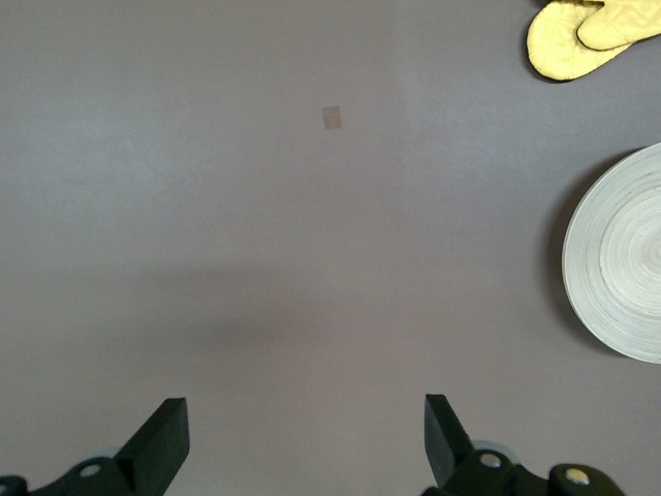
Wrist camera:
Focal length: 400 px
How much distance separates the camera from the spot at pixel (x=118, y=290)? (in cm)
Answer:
60.7 cm
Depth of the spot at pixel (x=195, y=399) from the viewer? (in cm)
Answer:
62.5 cm
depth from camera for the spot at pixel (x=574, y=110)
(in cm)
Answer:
53.0 cm
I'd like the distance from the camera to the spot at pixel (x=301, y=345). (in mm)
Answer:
601 mm
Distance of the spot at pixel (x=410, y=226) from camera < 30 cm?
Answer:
nope
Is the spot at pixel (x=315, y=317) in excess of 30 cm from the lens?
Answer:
yep
